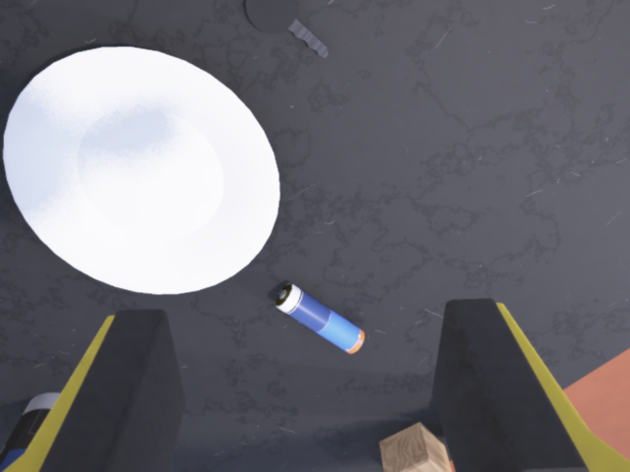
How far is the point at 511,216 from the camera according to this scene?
30.7 centimetres

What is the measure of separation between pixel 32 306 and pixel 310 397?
8.32 inches

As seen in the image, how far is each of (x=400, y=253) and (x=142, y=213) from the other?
16.2 cm

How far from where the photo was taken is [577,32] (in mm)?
251

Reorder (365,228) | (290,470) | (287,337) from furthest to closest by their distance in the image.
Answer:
(290,470)
(287,337)
(365,228)

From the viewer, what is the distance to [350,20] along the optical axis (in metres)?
0.246

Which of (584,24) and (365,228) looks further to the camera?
(365,228)

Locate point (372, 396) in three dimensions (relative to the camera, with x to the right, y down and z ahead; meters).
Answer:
(0.046, 0.127, 0.389)

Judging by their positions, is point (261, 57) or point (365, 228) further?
point (365, 228)

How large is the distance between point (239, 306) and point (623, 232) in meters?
0.256

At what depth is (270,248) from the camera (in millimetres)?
314

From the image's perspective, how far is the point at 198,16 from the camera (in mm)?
243

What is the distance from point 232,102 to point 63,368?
248 mm

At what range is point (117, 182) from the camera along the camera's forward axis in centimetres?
28.3

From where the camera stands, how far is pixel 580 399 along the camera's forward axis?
1622 millimetres

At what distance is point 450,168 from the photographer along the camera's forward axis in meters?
0.289

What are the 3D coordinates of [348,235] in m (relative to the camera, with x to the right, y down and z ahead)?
(0.021, 0.000, 0.311)
